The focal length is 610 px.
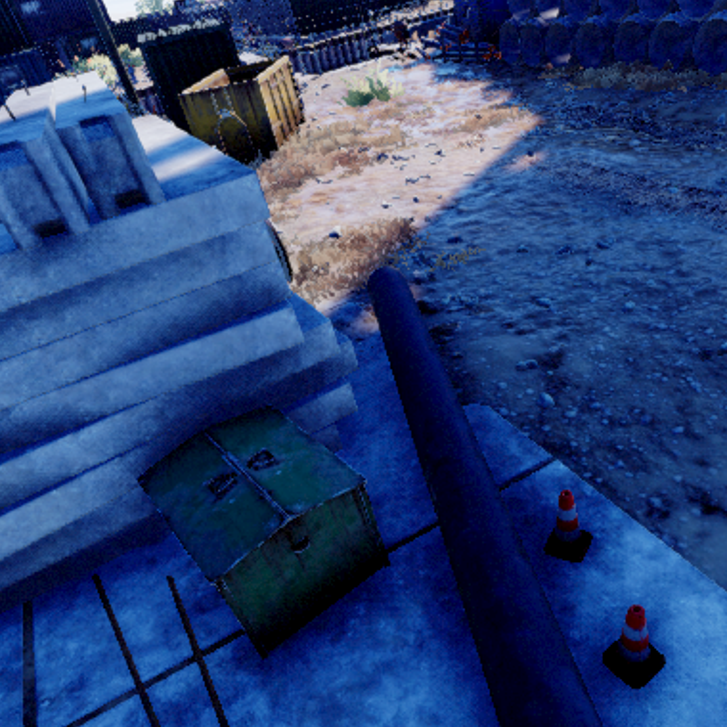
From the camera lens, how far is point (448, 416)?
4761 mm

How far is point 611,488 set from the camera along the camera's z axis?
4.35 metres

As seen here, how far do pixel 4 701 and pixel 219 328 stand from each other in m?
2.85

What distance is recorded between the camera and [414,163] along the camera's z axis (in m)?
12.9

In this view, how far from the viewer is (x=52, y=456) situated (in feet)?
14.5

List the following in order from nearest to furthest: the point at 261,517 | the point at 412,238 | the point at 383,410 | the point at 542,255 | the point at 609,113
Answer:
the point at 261,517
the point at 383,410
the point at 542,255
the point at 412,238
the point at 609,113

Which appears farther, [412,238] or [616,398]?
[412,238]

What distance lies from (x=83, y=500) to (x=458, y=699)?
9.84 ft

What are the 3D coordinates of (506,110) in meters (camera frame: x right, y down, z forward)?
(3.43, -5.82, 14.89)

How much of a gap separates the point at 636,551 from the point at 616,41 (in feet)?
52.2

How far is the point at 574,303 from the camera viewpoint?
21.7 feet

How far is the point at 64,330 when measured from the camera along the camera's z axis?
13.9ft

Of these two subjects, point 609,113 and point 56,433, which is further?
point 609,113

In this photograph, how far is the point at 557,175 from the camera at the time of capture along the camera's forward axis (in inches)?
400

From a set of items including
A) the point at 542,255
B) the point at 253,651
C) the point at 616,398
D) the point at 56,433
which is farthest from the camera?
the point at 542,255

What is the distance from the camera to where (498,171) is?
36.7 feet

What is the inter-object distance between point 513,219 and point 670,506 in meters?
6.15

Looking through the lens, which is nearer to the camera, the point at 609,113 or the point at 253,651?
the point at 253,651

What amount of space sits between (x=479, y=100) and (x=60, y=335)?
1575cm

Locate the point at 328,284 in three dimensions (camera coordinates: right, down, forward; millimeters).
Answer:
(-419, -1008, 8524)

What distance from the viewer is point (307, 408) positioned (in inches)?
205

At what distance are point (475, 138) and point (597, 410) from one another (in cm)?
1003

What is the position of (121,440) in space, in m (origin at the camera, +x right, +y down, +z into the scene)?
(-1.71, 0.59, 4.59)
